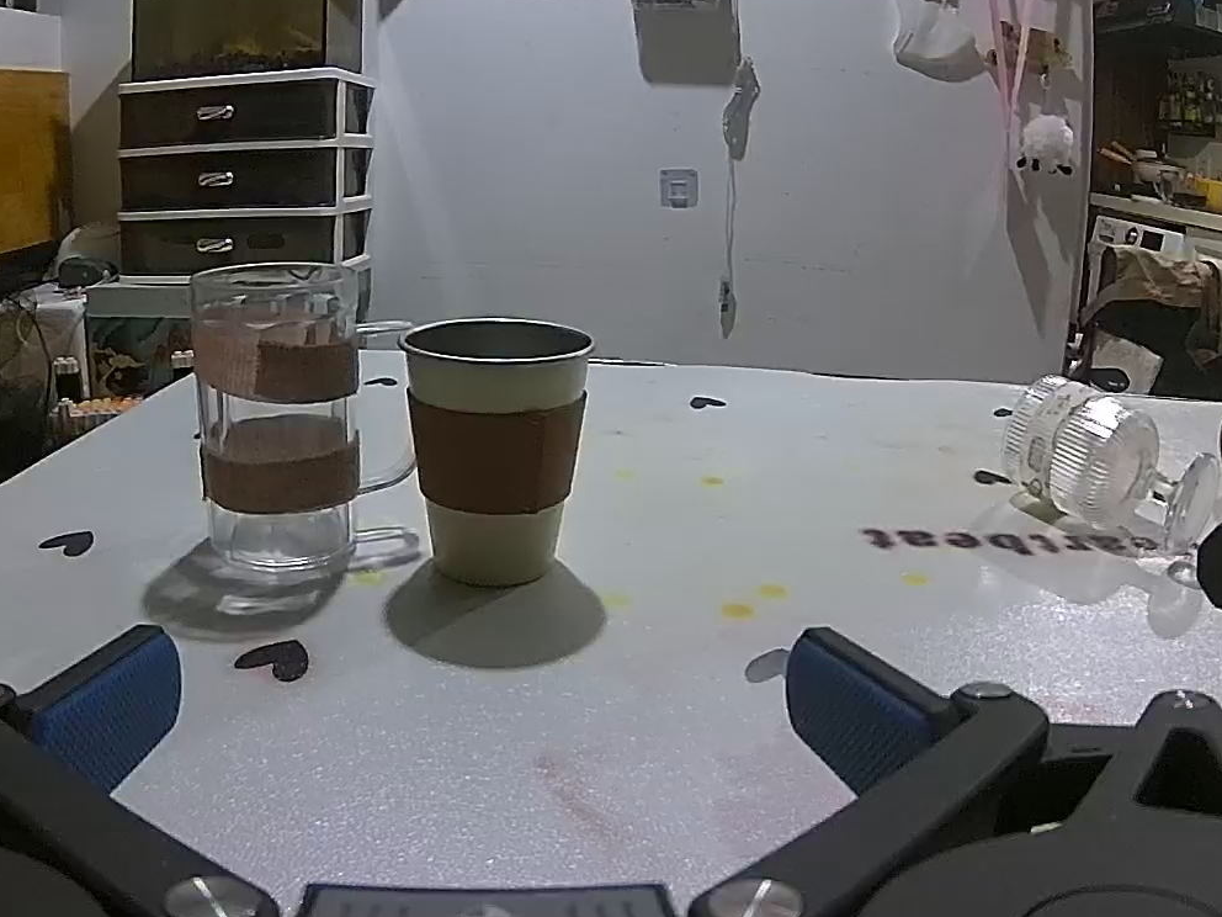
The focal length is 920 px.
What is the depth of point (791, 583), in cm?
39.8
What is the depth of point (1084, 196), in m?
1.18
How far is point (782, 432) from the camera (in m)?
0.60
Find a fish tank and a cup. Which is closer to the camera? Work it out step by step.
Fish tank: at (228, 6), depth: about 115.6 cm
Cup: at (495, 391), depth: about 36.3 cm
Depths: 36.3 < 115.6
Answer: cup
